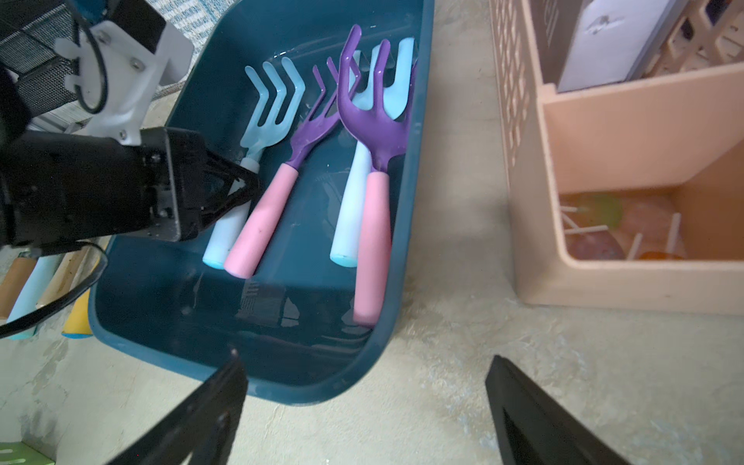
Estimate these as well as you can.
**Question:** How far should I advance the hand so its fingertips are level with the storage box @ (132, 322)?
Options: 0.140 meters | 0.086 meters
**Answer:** 0.086 meters

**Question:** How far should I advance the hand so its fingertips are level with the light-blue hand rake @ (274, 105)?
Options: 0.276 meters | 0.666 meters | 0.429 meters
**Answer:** 0.276 meters

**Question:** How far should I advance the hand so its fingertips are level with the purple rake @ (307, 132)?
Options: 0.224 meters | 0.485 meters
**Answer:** 0.224 meters

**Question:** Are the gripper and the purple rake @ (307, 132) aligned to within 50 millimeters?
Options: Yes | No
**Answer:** No

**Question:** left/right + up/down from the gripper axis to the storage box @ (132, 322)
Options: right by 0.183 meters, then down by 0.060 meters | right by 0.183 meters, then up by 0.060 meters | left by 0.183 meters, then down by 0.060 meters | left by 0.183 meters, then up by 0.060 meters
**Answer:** left by 0.183 meters, then down by 0.060 meters

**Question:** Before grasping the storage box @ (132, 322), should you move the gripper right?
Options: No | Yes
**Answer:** No

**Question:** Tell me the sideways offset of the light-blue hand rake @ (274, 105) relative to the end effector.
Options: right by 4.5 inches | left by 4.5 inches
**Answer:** left by 4.5 inches

